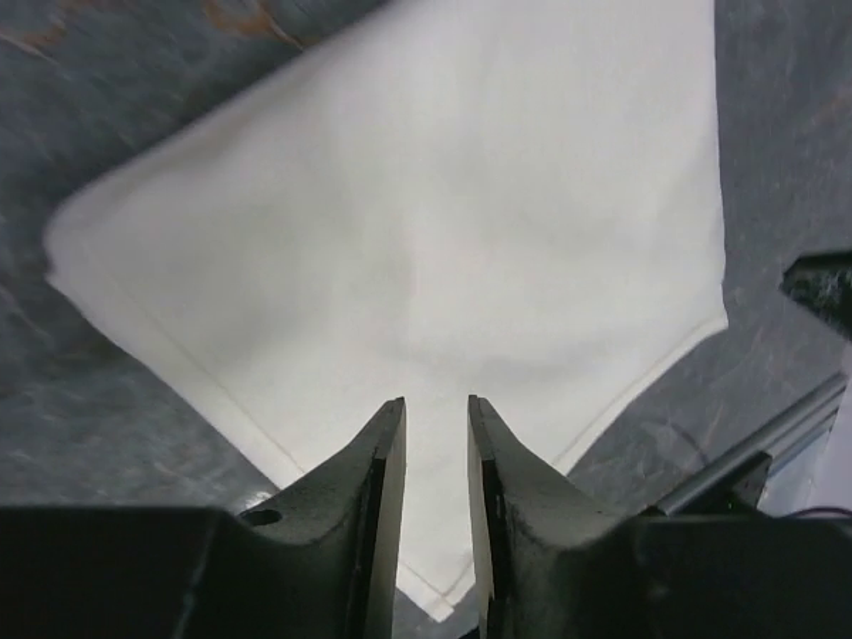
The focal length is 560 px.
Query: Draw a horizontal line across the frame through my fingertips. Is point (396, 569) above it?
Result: no
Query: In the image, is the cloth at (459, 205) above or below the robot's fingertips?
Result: above
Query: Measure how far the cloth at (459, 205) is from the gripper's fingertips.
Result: ~8.8 cm
